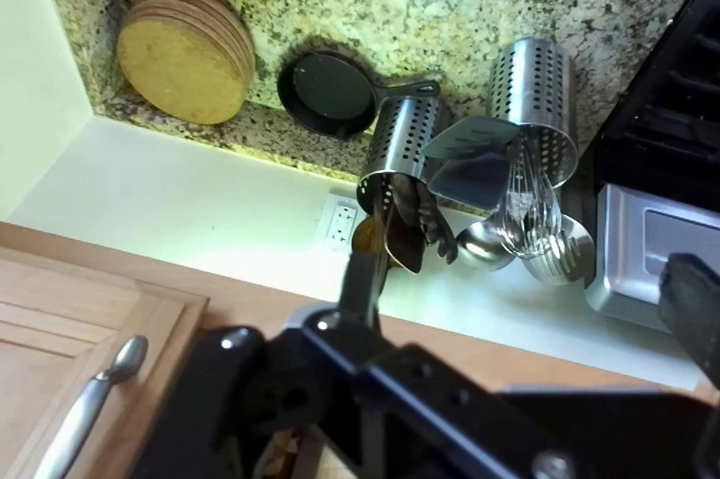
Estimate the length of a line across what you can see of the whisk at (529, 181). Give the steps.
Real span ≈ 16.6 cm
Edge pixels: (529, 131), (529, 258)
Span in pixels = 258 - 131 = 127 px
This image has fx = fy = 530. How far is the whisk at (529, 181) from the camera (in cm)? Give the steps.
Depth = focal length · real span / span in pixels = 530 · 16.6 / 127 = 69.3 cm
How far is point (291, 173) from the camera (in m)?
0.85
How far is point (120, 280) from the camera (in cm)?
34.1
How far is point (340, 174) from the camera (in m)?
0.85
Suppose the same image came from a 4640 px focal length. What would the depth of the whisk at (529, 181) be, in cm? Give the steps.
Depth = focal length · real span / span in pixels = 4640 · 16.6 / 127 = 606.5 cm
